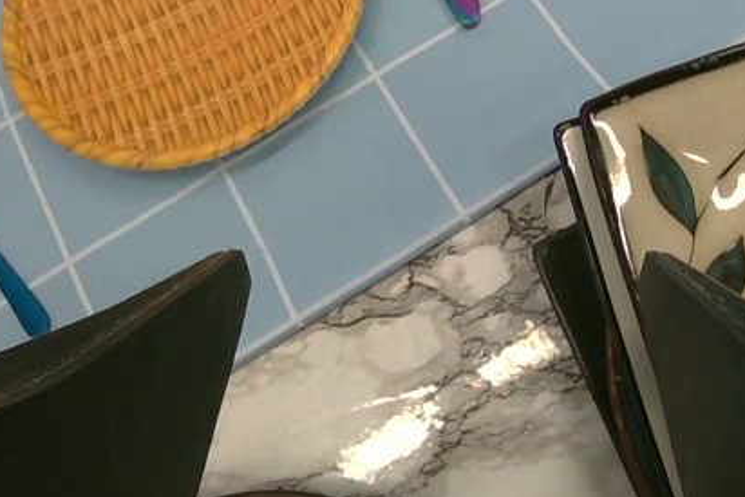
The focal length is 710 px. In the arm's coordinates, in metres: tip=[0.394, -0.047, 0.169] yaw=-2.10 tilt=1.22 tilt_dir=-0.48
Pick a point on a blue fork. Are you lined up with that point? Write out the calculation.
Blue fork: pixel (29, 313)
Where the gripper would land if it went straight down: (505, 349)
Gap right in the image ≈ -0.212 m
Gap up in the image ≈ 0.018 m
Image right, in the arm's axes = (cos(yaw), sin(yaw)) = (cos(-2.10), sin(-2.10)) = (-0.505, -0.863)
Image up, in the arm's axes = (-sin(yaw), cos(yaw)) = (0.863, -0.505)
Move = gap right × image right + gap up × image up = -0.212 × (-0.505, -0.863) + 0.018 × (0.863, -0.505) = (0.123, 0.174) m
Goal = tip + move = (0.394, -0.047) + (0.123, 0.174) = (0.517, 0.127) m
Distance to move = √(0.123² + 0.174²) = 0.213 m
Lined up (within 0.02 m)? 0.213 ≥ 0.02, so no
